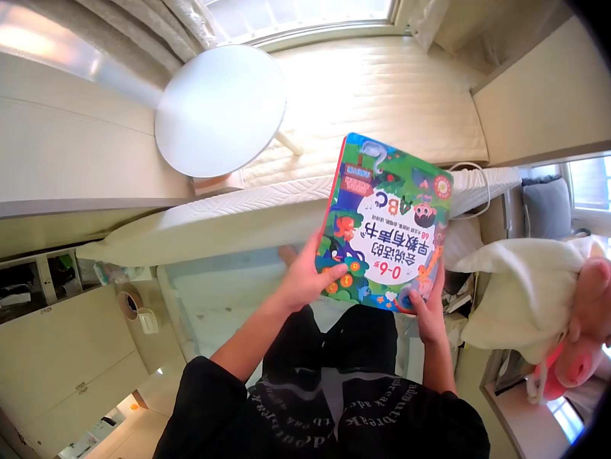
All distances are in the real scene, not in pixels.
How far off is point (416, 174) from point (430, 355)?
0.35 metres

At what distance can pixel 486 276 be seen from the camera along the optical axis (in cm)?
95.4

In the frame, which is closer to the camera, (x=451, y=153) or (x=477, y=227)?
(x=451, y=153)

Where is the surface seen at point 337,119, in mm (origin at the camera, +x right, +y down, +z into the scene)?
(121, -386, 769)

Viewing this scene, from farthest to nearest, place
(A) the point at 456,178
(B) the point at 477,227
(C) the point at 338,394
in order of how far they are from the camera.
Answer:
(B) the point at 477,227 > (A) the point at 456,178 > (C) the point at 338,394

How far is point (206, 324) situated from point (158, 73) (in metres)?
1.41

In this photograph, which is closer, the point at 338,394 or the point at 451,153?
the point at 338,394

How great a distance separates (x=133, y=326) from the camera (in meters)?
1.65

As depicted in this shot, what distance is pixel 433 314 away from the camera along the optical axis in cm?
36.7

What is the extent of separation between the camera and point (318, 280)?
0.36 metres

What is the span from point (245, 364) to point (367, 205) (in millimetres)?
350

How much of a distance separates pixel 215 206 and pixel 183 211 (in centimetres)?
10.2

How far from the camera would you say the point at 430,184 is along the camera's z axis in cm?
41.1

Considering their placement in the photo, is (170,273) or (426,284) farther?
(170,273)

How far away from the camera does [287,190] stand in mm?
552

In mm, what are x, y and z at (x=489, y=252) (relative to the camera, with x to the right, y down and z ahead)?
(760, 95, 743)

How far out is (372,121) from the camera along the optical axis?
757mm

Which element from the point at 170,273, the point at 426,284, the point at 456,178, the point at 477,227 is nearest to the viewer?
the point at 426,284

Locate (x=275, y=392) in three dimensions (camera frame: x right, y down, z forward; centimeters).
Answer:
(-4.3, 27.7, 32.8)

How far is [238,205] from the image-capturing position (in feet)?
1.84

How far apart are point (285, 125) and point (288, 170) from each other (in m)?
0.17

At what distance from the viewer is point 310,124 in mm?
781

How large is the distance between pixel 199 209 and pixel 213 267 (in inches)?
31.75
